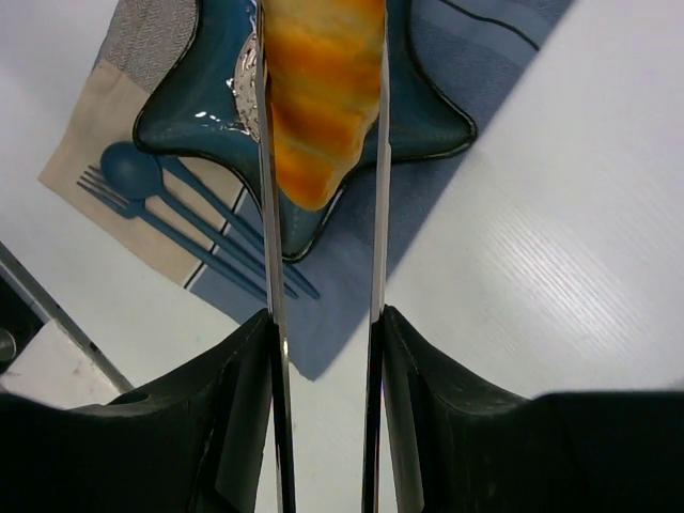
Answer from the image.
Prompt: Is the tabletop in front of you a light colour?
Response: Yes, the tabletop is white.

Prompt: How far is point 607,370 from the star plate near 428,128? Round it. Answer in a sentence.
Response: The 3D distance between point 607,370 and the star plate near 428,128 comes to 0.20 m.

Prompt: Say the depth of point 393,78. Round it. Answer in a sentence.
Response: The estimated depth of point 393,78 from the camera is 0.25 m.

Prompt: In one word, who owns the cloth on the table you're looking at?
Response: Unknown

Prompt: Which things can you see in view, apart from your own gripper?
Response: Bread, star-shaped plate, fork, spoon, cloth, table

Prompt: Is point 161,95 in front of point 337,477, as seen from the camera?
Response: yes

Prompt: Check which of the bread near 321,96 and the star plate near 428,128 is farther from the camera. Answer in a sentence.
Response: Of the bread near 321,96 and the star plate near 428,128, the camera is farther from the star plate.

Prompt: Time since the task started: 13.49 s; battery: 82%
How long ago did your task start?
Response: 13.49 s ago

